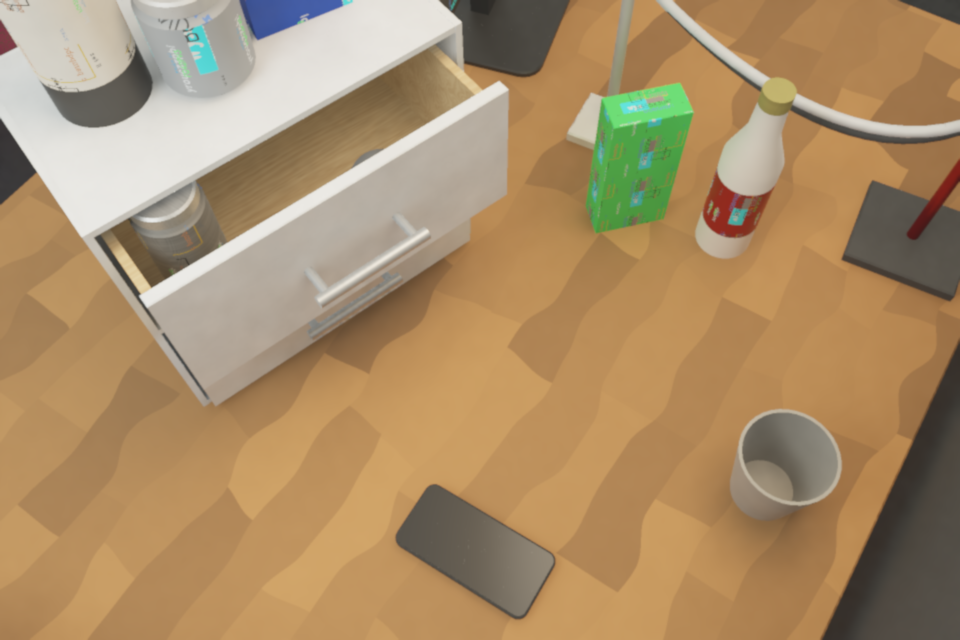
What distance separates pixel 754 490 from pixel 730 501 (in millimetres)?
84

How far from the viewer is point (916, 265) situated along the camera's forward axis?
3.165 ft

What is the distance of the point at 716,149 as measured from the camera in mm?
1063

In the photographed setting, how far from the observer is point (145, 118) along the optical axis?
0.698 m

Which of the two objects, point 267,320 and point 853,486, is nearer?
point 267,320

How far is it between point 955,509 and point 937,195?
346 millimetres

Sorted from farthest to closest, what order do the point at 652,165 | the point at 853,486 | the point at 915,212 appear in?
1. the point at 915,212
2. the point at 652,165
3. the point at 853,486

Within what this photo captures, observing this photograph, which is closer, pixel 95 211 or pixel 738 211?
pixel 95 211

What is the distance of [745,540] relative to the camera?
2.759ft

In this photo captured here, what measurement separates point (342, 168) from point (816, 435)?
0.501 m

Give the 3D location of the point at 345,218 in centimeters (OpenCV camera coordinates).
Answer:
(-10.5, -7.9, 70.3)

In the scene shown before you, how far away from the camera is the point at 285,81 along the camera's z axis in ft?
2.344

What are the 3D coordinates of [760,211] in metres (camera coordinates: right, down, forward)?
(0.288, -0.111, 0.924)

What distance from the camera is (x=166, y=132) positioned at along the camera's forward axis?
691mm

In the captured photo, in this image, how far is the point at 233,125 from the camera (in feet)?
2.275

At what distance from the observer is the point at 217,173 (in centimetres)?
85.7

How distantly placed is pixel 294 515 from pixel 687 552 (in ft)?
1.220
